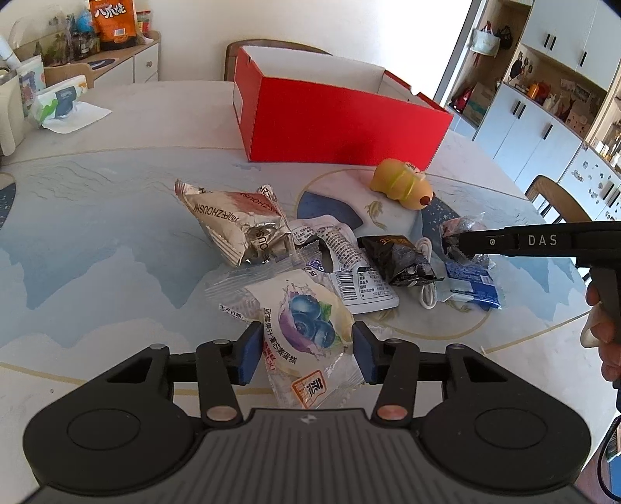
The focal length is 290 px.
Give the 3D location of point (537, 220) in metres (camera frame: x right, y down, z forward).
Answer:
(0.468, -0.076, 0.453)

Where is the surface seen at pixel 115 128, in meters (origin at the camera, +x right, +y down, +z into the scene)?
(-0.285, -0.193, 0.331)

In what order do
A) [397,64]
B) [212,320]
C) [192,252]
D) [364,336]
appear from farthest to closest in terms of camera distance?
[397,64]
[192,252]
[212,320]
[364,336]

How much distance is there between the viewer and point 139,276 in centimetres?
19.9

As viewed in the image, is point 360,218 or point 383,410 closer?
point 383,410

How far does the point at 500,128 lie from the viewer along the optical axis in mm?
1911

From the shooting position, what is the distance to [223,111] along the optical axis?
1.346ft

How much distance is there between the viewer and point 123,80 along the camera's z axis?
59.8 centimetres

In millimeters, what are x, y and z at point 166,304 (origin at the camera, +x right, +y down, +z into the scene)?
(-102, 34, 191)

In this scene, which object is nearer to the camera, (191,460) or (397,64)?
(191,460)

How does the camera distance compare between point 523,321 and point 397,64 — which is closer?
point 523,321

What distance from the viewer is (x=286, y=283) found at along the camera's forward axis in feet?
0.51

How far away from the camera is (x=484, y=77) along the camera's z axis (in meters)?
2.07

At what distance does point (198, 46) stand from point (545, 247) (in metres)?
1.26

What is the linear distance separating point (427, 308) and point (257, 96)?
0.878 ft

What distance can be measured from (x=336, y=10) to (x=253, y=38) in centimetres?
35.5

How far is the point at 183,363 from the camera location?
9.0cm

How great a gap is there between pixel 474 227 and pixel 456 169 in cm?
31.5

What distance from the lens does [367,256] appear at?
252 millimetres

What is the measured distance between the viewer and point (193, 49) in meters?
0.88

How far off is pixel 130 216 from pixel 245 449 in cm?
25.5

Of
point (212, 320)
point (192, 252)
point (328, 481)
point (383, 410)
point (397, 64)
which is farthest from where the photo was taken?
point (397, 64)

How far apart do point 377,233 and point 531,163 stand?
7.419 feet
